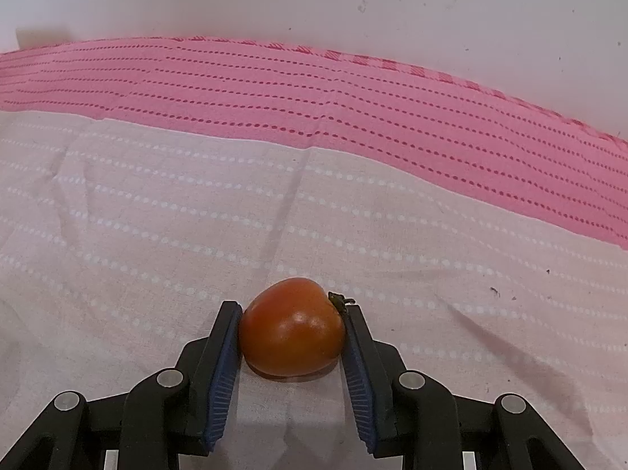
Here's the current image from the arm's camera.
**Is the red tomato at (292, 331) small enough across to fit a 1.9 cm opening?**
no

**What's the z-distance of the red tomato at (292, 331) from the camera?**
It's roughly 0.102 m from the lens.

